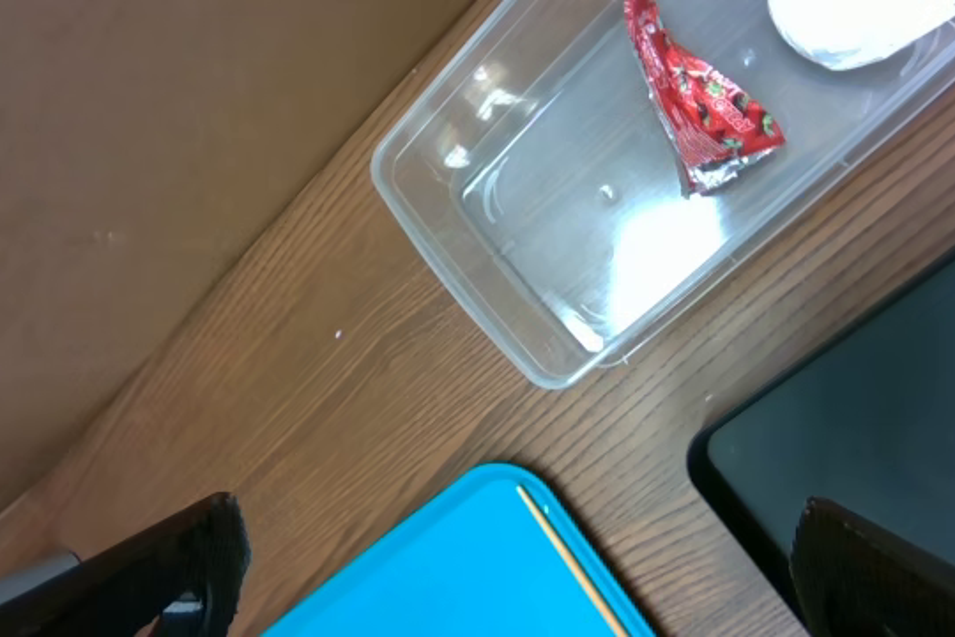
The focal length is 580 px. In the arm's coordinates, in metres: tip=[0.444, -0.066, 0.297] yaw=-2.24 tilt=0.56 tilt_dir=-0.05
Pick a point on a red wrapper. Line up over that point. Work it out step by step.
Red wrapper: pixel (724, 131)
Spot straight below the gripper: (676, 376)
Offset right in the image ~ 0.032 m
Offset up in the image ~ 0.156 m
Image right, in the arm's axes = (cos(yaw), sin(yaw)) = (cos(-2.24), sin(-2.24)) = (-0.620, -0.784)
Image up, in the arm's axes = (-sin(yaw), cos(yaw)) = (0.784, -0.620)
Move = offset right * image right + offset up * image up = 0.032 * (-0.620, -0.784) + 0.156 * (0.784, -0.620) = (0.102, -0.122) m
Goal = tip + move = (0.444, -0.066) + (0.102, -0.122) = (0.546, -0.188) m
Distance to move = sqrt(0.102**2 + (-0.122)**2) = 0.159 m
Already lined up (within 0.02 m)? 0.159 >= 0.02, so no
